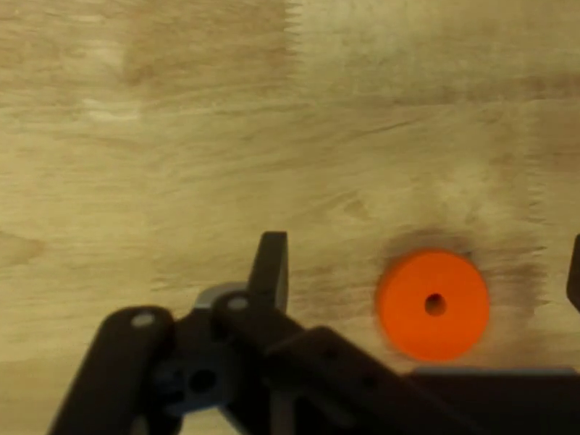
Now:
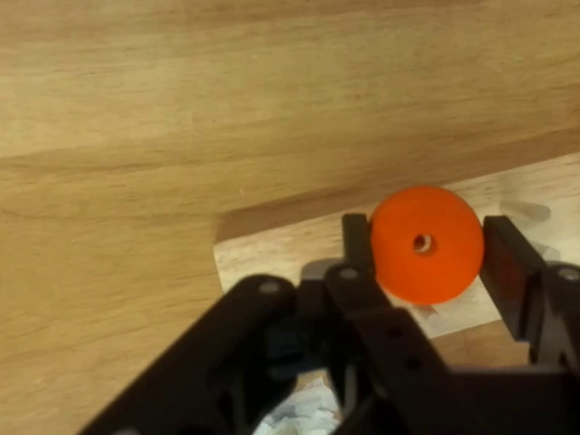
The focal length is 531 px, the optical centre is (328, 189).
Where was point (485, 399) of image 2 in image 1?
on the gripper
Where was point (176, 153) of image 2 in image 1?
out of view
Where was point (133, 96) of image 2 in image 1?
out of view
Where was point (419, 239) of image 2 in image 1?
moved
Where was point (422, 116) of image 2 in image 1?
out of view
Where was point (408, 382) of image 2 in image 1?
on the gripper
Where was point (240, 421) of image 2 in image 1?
on the gripper
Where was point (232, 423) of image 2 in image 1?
on the gripper
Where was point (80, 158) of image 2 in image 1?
out of view
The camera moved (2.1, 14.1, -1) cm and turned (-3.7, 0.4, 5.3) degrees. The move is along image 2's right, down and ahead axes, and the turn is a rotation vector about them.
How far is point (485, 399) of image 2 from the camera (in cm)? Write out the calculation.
In image 1: it moves with the camera, so can't triangulate
Estimated depth ≈ 8.7 cm
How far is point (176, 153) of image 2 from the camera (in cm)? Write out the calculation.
In image 1: out of view, so can't triangulate
Estimated depth ≈ 19.3 cm
